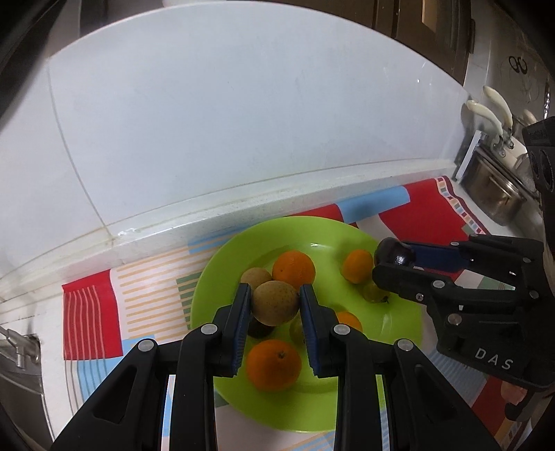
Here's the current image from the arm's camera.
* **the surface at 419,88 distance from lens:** 19.6 centimetres
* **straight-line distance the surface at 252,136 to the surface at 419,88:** 25.9 centimetres
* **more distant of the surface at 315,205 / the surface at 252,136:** the surface at 315,205
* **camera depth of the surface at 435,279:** 8.6 centimetres
